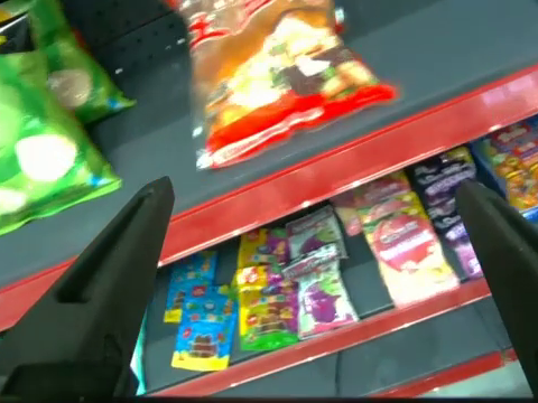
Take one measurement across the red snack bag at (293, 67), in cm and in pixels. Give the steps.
Physical span ≈ 15.6 cm
Edges: (191, 84), (357, 57)
Apparent span = √((357 - 191)² + (84 - 57)²) = 168 px
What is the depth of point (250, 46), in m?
0.318
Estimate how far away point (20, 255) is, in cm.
36.8
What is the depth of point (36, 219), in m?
0.395
